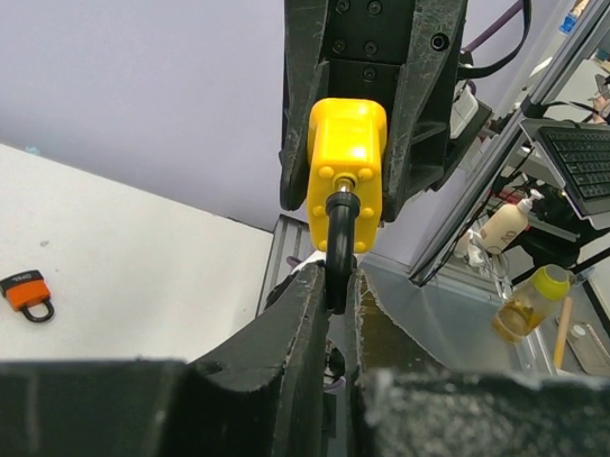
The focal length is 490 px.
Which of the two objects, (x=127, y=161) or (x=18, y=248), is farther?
(x=127, y=161)

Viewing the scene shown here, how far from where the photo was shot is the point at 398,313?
0.880 m

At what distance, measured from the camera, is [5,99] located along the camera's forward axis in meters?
0.852

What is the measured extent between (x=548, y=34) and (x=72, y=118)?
31.46 inches

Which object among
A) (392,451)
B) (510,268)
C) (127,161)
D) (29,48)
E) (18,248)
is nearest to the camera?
(392,451)

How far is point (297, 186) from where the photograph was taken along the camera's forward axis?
0.181 meters

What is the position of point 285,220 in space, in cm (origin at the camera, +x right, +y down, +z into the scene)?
(-3.4, -1.5, 94.8)

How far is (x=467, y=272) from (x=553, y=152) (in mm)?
449

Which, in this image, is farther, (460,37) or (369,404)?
(460,37)

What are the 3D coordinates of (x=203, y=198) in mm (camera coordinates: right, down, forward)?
(-186, -57, 934)

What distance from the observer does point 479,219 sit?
125.9 cm

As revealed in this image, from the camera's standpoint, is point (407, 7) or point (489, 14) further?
point (489, 14)

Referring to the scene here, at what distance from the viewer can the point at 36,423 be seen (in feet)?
0.110

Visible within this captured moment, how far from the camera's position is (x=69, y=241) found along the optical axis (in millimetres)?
743

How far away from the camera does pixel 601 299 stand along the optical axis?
2587 mm

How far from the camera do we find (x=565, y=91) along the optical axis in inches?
27.99

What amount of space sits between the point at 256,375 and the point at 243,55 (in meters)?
0.764

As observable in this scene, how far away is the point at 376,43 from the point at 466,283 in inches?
34.64

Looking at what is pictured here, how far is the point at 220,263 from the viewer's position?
2.674 ft

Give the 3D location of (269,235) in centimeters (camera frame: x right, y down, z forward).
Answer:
(-6.3, 1.2, 90.6)

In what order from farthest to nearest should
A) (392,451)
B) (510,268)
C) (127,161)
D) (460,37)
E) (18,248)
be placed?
(510,268) → (127,161) → (18,248) → (460,37) → (392,451)

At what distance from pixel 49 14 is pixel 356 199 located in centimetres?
79.6

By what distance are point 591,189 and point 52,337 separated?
2.430 ft
